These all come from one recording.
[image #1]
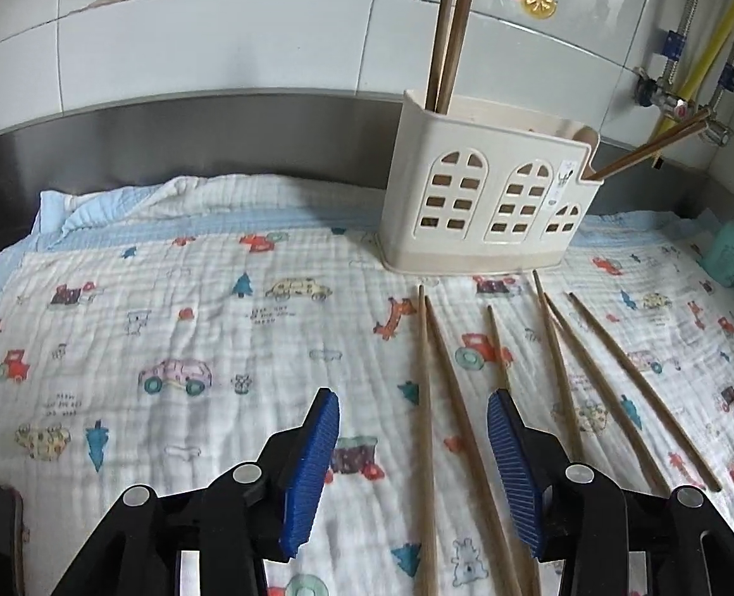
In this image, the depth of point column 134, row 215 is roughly 33.4 centimeters.
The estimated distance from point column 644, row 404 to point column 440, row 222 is 22.8 centimeters.
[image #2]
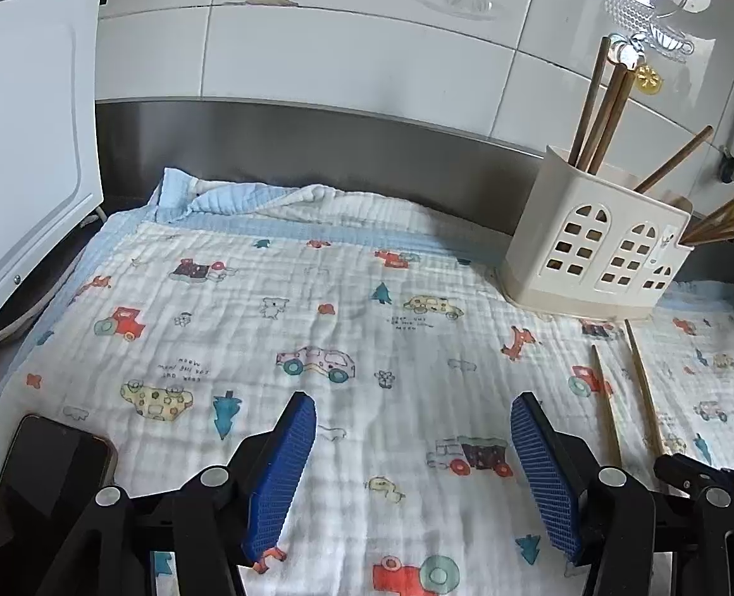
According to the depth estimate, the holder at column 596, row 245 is 29.4 centimeters from the camera.
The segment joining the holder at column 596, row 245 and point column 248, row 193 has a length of 34.3 centimeters.
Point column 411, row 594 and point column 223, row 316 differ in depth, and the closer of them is point column 411, row 594.
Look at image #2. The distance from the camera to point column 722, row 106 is 31.7 centimeters.
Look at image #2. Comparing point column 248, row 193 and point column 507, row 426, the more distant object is point column 248, row 193.
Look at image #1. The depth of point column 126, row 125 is 30.5 centimeters.
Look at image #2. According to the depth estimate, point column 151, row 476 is 17.2 centimeters from the camera.
